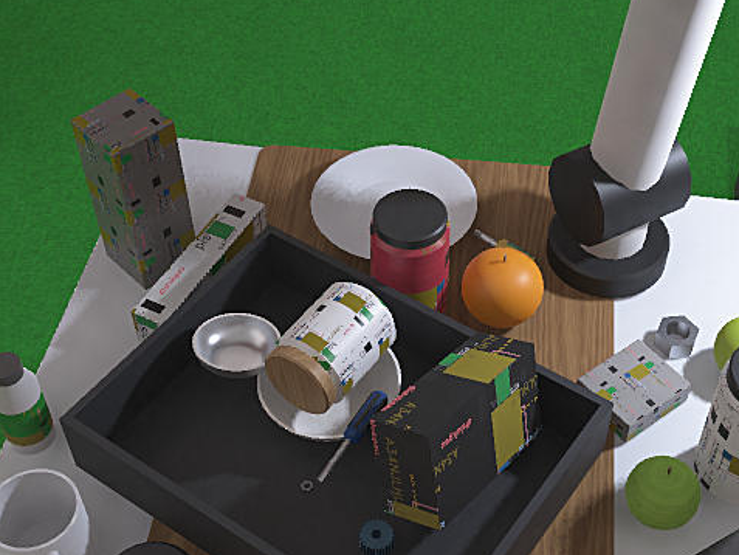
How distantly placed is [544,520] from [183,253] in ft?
1.543

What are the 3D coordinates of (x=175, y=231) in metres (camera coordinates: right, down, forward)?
(-0.203, -0.048, 1.266)

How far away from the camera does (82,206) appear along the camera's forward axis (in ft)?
8.615

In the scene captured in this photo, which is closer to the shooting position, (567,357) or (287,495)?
(287,495)

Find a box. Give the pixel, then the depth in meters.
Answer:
(637, 388), 1.146 meters

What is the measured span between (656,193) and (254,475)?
47.9cm

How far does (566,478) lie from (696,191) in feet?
5.595

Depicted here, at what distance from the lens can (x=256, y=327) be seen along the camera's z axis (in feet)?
3.857

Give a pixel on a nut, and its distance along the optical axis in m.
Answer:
(673, 344), 1.192 m

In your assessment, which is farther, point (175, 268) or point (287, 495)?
point (175, 268)

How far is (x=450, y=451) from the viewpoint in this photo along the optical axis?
99.6 cm

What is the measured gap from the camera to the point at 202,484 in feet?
3.649

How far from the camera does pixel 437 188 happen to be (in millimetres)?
1368

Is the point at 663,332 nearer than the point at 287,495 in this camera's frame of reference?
No

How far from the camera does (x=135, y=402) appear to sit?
115.5 cm

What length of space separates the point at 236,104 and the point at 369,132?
33.2 centimetres

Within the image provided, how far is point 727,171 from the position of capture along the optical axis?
2.662m

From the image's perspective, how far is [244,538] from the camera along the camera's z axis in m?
0.991

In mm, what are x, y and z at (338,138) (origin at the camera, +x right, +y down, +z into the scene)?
(-71, -317, 2761)
